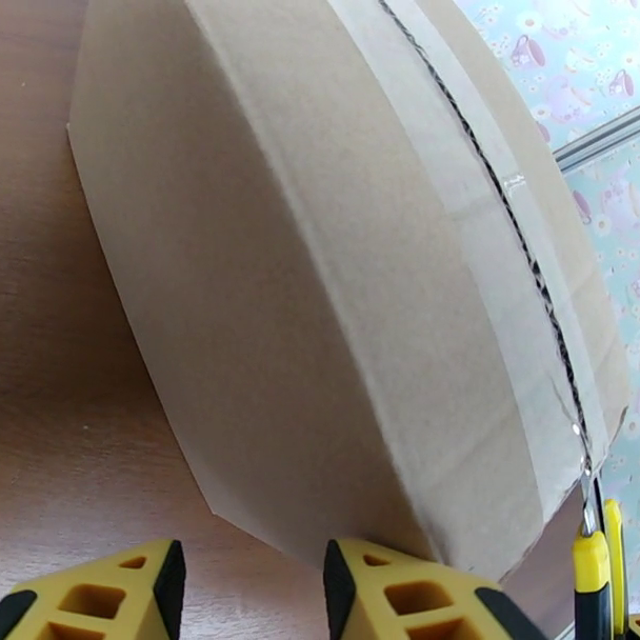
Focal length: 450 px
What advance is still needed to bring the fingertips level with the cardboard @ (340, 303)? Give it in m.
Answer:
0.008 m.
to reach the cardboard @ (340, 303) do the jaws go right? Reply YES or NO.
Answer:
YES.
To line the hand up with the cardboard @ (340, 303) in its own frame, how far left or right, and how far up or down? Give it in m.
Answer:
0.011 m right, then 0.056 m up.
